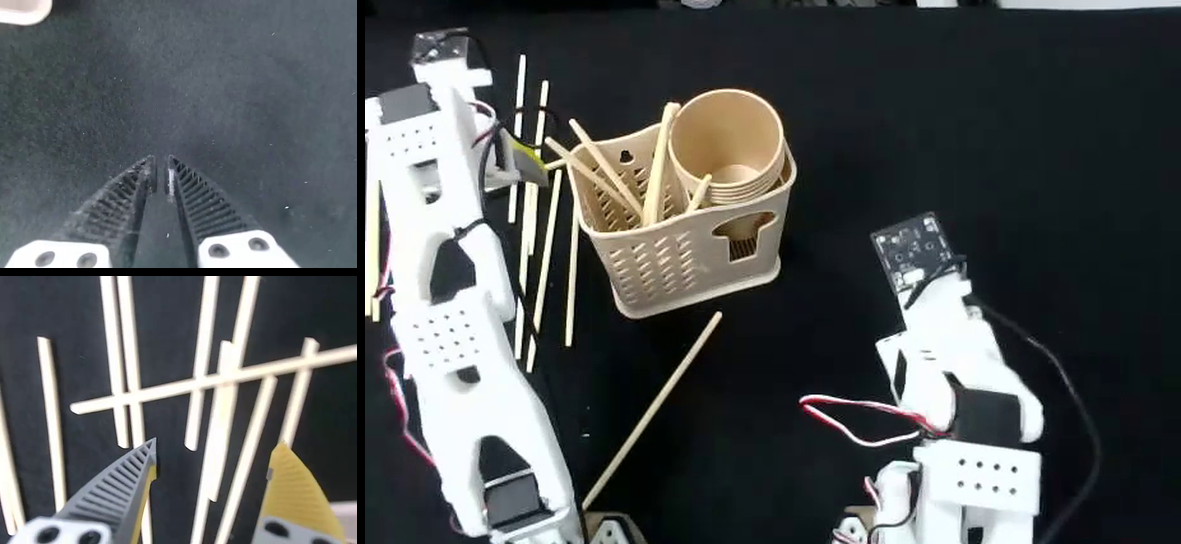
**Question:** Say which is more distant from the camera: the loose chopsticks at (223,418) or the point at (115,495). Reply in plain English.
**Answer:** Between the loose chopsticks at (223,418) and the point at (115,495), the more distant from the lens is the loose chopsticks at (223,418).

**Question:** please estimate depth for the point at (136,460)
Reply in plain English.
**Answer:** The depth of the point at (136,460) is 0.117 m.

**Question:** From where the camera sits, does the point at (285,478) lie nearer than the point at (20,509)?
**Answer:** yep

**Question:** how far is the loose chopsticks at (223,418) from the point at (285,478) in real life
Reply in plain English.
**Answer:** From the point at (285,478) to the loose chopsticks at (223,418) it is 0.060 m.

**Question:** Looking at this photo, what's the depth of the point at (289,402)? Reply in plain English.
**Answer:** Seen from the camera, the point at (289,402) lies at a depth of 0.154 m.

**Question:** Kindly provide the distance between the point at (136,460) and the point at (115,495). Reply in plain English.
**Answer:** The distance separating the point at (136,460) and the point at (115,495) is roughly 0.024 m.

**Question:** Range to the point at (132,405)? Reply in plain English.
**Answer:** Along the camera's viewing axis, the point at (132,405) is 0.156 m out.

